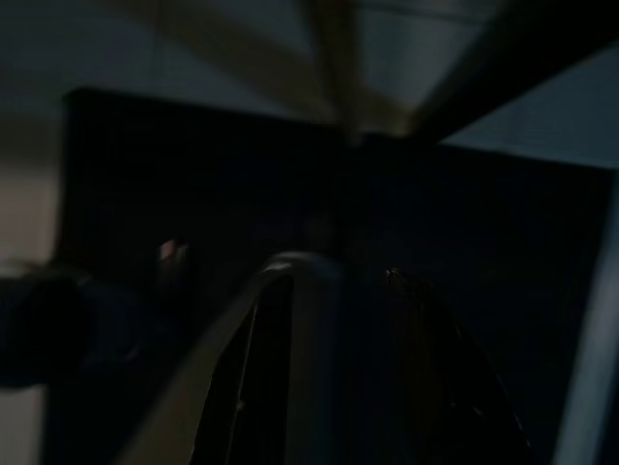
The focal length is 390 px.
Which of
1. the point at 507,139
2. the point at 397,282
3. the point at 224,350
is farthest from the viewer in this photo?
the point at 507,139

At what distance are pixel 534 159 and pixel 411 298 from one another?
637 millimetres

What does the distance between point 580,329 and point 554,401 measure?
0.417ft

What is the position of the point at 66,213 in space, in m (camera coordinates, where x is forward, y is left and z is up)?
(0.681, 0.428, 0.022)

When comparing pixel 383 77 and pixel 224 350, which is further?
pixel 383 77

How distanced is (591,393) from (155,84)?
892 mm

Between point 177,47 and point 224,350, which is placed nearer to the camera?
point 224,350

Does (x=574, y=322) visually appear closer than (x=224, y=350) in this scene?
No

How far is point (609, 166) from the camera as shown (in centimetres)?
61.4

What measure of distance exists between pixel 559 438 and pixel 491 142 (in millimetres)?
503

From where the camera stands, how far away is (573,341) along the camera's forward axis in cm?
63.3

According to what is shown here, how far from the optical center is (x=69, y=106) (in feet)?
2.216

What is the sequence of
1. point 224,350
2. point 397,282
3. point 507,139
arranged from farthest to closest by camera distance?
point 507,139, point 397,282, point 224,350

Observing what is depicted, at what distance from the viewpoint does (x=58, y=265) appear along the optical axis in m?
0.686

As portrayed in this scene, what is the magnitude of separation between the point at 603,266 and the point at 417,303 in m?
0.693

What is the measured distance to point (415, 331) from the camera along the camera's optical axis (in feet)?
0.286

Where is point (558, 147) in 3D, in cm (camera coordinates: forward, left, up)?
(61.9, -39.7, 12.5)

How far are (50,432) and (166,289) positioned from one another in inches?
13.57

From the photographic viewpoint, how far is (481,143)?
62.8cm

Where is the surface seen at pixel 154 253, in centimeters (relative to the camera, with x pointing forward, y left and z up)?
(67.2, 26.9, -4.6)

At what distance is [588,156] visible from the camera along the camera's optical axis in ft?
2.022

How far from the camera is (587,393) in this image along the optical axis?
637mm

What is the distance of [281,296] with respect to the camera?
94mm
